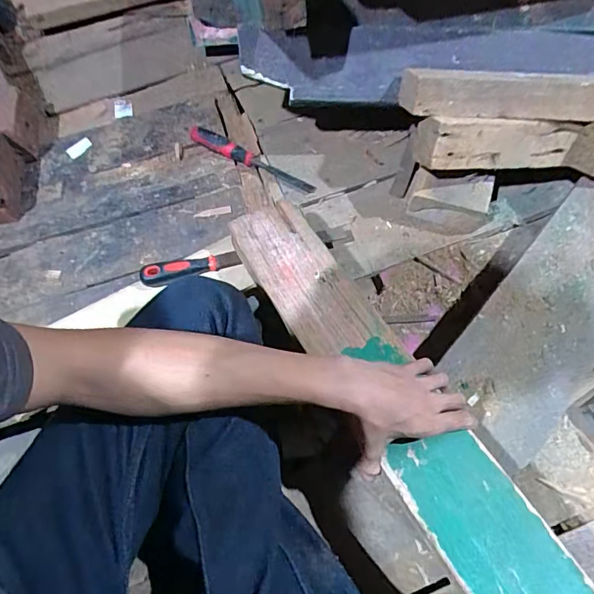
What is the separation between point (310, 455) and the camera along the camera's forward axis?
1.957 feet

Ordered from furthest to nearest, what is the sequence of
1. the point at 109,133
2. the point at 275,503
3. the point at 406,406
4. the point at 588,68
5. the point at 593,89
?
the point at 109,133
the point at 588,68
the point at 593,89
the point at 275,503
the point at 406,406

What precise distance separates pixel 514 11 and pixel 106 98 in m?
0.727

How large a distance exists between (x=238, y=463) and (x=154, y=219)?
0.474 m

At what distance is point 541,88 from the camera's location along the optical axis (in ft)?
1.903

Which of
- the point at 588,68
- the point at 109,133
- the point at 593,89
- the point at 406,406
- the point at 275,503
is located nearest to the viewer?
the point at 406,406

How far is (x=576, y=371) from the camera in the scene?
21.40 inches

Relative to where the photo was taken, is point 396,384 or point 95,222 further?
point 95,222

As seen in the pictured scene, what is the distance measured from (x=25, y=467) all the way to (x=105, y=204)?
484 millimetres

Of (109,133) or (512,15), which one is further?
(109,133)

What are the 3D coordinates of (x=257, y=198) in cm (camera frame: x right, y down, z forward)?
(-6.9, -17.4, 79.8)

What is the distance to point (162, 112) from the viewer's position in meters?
0.861

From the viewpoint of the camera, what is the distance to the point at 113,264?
2.414ft

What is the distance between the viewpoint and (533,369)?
21.57 inches

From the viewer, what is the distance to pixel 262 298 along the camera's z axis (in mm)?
581

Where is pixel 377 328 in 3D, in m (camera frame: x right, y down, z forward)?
(0.093, 0.036, 0.522)

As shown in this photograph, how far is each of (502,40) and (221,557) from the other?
29.43 inches

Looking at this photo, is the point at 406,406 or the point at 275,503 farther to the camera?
the point at 275,503

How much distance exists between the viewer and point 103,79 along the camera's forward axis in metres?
0.940

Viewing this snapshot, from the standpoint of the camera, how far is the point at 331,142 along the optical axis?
31.84 inches

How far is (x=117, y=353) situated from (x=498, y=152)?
546 millimetres

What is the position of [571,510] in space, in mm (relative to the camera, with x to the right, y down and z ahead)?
(342, 266, 562)

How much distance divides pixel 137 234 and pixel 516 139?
1.953 ft
